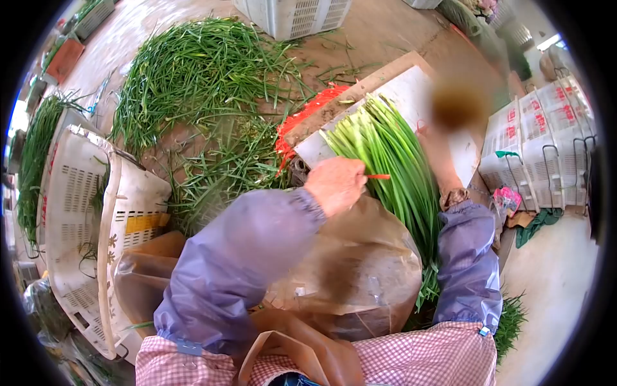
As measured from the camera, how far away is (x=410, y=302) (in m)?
0.235

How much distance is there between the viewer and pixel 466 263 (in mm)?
229

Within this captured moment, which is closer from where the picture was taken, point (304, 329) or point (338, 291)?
point (304, 329)

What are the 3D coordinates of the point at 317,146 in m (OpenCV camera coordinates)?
(0.027, -0.091, 0.361)

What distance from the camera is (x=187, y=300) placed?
176 mm

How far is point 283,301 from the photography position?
432 mm

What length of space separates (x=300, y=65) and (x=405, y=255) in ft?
2.722

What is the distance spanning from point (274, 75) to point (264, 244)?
0.736 m

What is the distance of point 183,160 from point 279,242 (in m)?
0.620

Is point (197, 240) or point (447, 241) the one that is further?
point (447, 241)

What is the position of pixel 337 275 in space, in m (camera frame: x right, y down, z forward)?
(0.058, 0.134, 0.308)

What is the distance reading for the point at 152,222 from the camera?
0.509 meters

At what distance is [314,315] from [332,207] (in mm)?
212

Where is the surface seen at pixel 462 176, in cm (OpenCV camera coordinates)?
(43.2, -5.0, 40.4)

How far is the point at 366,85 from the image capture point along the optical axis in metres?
0.398

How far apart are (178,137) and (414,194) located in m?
0.801

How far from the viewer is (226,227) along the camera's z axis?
0.209m

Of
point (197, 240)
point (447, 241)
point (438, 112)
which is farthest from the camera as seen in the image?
point (438, 112)

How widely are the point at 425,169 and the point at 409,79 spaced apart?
0.977 ft

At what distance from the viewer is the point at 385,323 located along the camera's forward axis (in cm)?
24.1

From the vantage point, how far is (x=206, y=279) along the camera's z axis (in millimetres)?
195

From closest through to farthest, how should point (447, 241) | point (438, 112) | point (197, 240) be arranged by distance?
point (197, 240)
point (447, 241)
point (438, 112)
